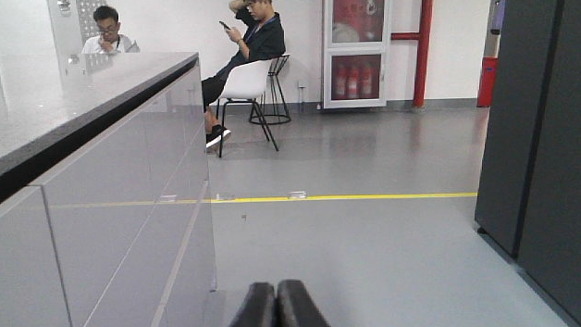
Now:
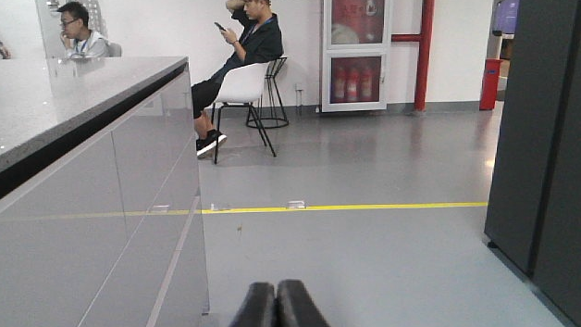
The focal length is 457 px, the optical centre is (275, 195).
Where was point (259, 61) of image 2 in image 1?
[262, 58]
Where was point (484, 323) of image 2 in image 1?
[471, 300]
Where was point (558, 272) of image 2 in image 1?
[540, 253]
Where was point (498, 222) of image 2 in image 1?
[487, 209]
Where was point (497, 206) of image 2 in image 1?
[486, 194]
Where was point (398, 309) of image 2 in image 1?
[391, 288]
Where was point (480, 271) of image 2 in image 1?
[470, 255]
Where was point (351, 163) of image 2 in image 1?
[350, 157]
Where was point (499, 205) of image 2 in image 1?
[488, 193]
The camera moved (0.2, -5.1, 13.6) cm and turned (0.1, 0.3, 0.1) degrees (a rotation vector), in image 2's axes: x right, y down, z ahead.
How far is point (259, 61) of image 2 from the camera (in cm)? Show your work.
In image 1: (262, 58)
Lens distortion: small
Without the rotation = (262, 58) rotated by (-0.1, -0.3, -0.1) degrees = (259, 59)
Shift in y = 59 - 61 = -2 px, too small to triangulate
Depth by eye ≈ 345.8 cm
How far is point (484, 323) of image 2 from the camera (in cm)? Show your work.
In image 1: (471, 300)
Lens distortion: small
Without the rotation = (471, 300) rotated by (-0.1, -0.3, -0.1) degrees = (468, 300)
Shift in y = 300 - 323 = -23 px
Pixels from centre = 300 - 195 = 105 px
Depth = (focal length · move down - pixels from centre · move ahead) / shift = (457 · (-5.1) - 105 · 13.6) / (-23) = (-2330.7 - 1428) / (-23) = -3758.7 / (-23) = 163.4 cm
